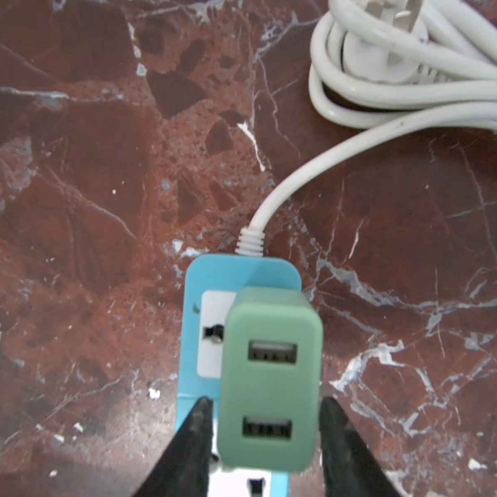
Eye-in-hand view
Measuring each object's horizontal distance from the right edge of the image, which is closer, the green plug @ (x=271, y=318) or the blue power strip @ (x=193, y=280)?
The green plug.
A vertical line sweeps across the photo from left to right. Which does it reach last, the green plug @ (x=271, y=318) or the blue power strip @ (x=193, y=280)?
The green plug.
